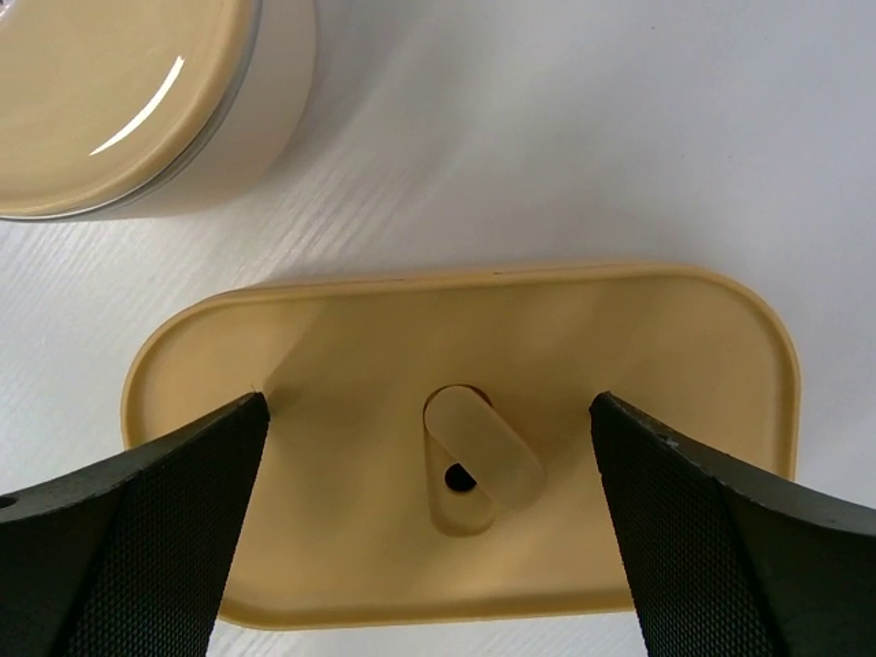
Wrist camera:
The round lid is positioned to the gripper's left.
Along the gripper's pointing direction, the round lid lies ahead of the fingertips by 3.2 cm.
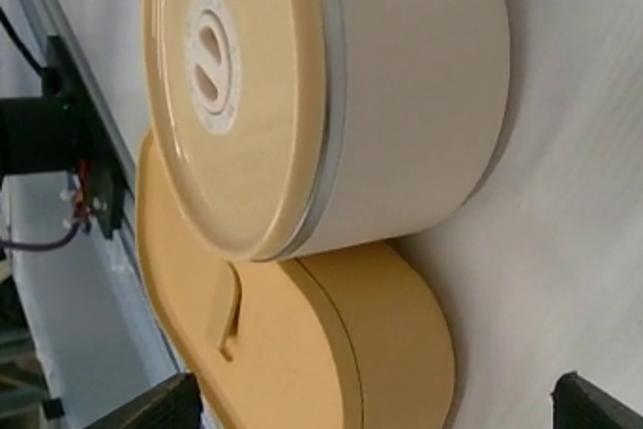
The round lid near (233,38) is positioned to the gripper's left.
Along the gripper's pointing direction, the round lid near (233,38) lies ahead of the fingertips by 10.1 cm.
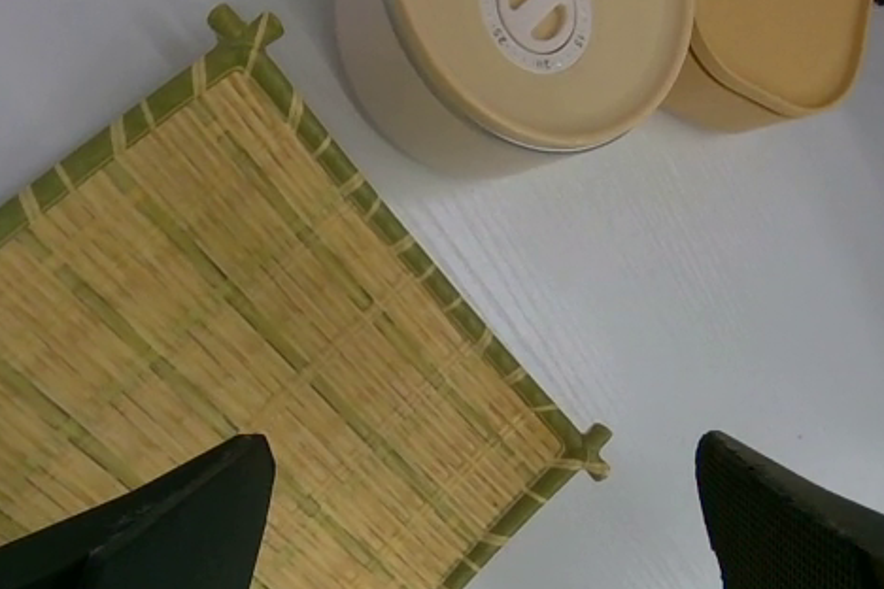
The lid near (544,16) is positioned to the gripper's right.
Along the gripper's pointing direction, the lid near (544,16) lies ahead of the fingertips by 16.0 cm.
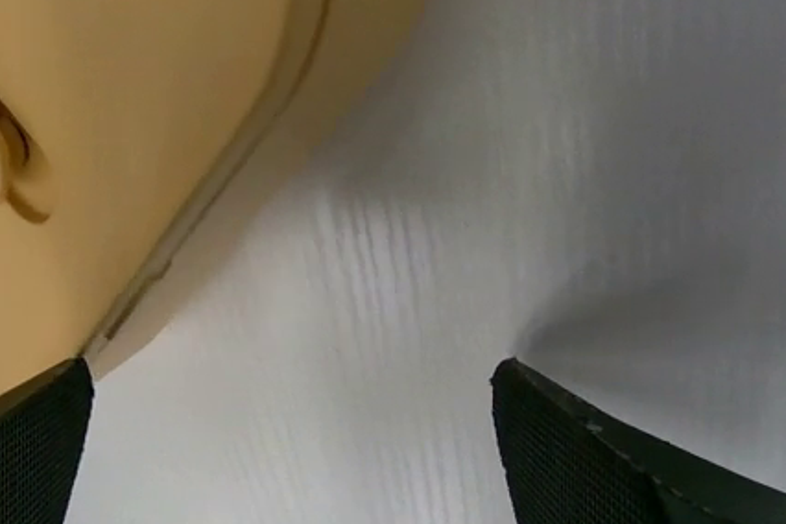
The lid is positioned to the gripper's left.
Along the gripper's pointing direction, the lid lies ahead of the fingertips by 2.6 cm.
